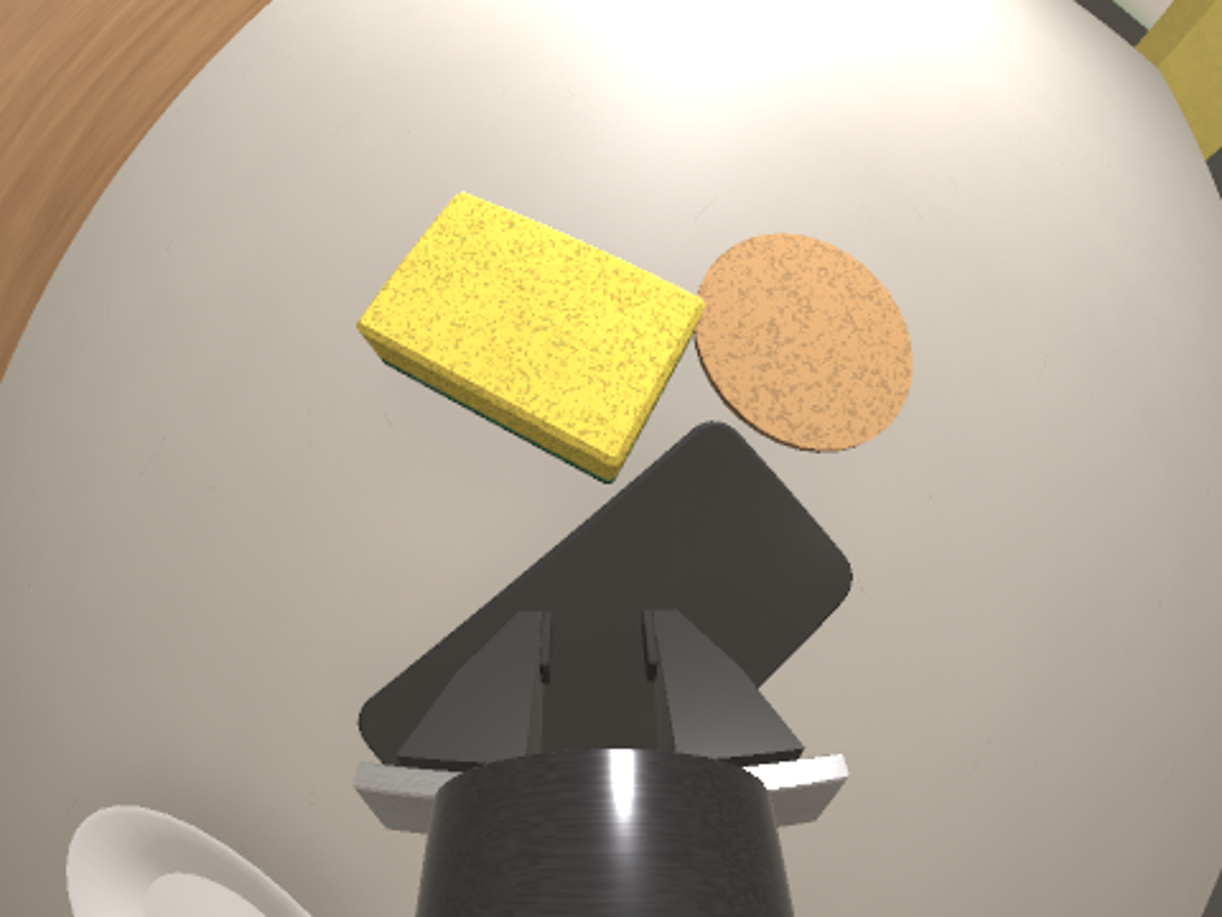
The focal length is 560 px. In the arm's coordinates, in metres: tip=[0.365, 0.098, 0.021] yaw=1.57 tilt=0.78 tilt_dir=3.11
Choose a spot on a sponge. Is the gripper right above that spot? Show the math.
Sponge: pixel (533, 332)
Spot straight below the gripper: (594, 616)
Offset right in the picture ≈ -0.017 m
Offset up in the picture ≈ 0.078 m
Picture right, in the arm's axes = (cos(yaw), sin(yaw)) = (cos(1.57), sin(1.57)) = (0.001, 1.000)
Picture up, in the arm's axes = (-sin(yaw), cos(yaw)) = (-1.000, 0.001)
Move = offset right × picture right + offset up × picture up = -0.017 × (0.001, 1.000) + 0.078 × (-1.000, 0.001) = (-0.078, -0.017) m
Goal = tip + move = (0.365, 0.098) + (-0.078, -0.017) = (0.287, 0.081) m
Length of the move = √((-0.078)² + (-0.017)²) = 0.080 m
Lined up (within 0.02 m)? 0.080 ≥ 0.02, so no
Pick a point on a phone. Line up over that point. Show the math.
Phone: pixel (632, 561)
Spot straight below the gripper: (594, 616)
Offset right in the picture ≈ 0.011 m
Offset up in the picture ≈ 0.016 m
Picture right, in the arm's axes = (cos(yaw), sin(yaw)) = (cos(1.57), sin(1.57)) = (0.001, 1.000)
Picture up, in the arm's axes = (-sin(yaw), cos(yaw)) = (-1.000, 0.001)
Move = offset right × picture right + offset up × picture up = 0.011 × (0.001, 1.000) + 0.016 × (-1.000, 0.001) = (-0.016, 0.011) m
Goal = tip + move = (0.365, 0.098) + (-0.016, 0.011) = (0.349, 0.109) m
Length of the move = √((-0.016)² + 0.011²) = 0.019 m
Lined up already (within 0.02 m)? 0.019 < 0.02, so yes
